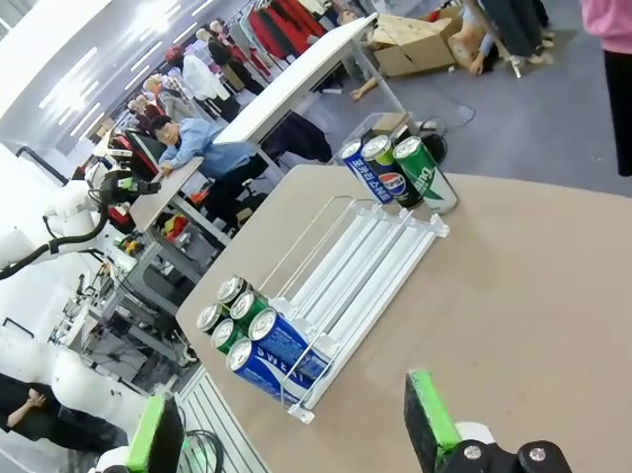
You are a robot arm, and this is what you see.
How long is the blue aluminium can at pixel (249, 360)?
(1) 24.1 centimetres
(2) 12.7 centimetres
2

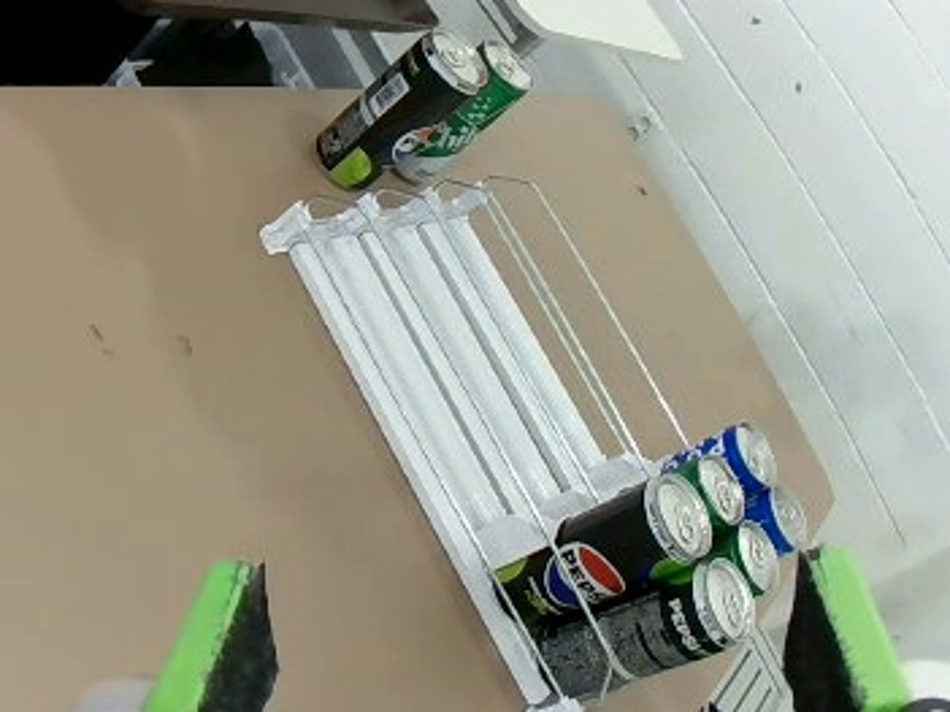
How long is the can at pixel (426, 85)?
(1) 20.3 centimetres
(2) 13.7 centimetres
2

